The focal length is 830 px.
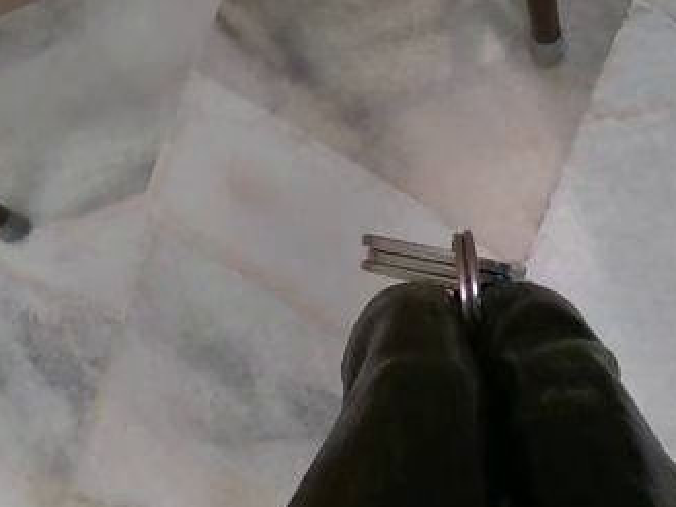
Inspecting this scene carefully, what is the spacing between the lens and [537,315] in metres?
0.085

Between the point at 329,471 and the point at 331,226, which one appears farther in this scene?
the point at 331,226

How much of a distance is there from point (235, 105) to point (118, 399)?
265mm

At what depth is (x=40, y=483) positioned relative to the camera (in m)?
0.717

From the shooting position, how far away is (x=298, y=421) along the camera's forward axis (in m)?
0.676

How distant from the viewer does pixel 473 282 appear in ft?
0.323

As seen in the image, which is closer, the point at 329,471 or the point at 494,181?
the point at 329,471

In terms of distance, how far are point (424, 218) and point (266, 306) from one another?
0.149 metres

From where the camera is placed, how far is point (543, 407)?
0.068m

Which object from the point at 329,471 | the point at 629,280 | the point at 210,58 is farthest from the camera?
the point at 210,58

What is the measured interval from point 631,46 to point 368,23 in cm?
21.4

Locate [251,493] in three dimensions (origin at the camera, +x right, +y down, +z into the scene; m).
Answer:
(-0.070, 0.198, 0.680)

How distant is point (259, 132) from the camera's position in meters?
0.699

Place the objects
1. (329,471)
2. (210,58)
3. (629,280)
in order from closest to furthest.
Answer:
(329,471), (629,280), (210,58)

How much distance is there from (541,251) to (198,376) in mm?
300

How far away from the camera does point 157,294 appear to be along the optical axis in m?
0.707

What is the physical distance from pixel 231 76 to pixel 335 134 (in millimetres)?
102

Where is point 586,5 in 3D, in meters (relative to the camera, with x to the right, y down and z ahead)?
(0.200, -0.200, 0.657)

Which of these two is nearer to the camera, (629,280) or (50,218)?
(629,280)

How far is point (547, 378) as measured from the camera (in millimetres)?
71

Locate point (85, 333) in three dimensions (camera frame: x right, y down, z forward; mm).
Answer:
(-213, 68, 717)

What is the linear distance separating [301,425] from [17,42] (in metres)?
0.412

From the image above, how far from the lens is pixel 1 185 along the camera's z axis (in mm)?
740
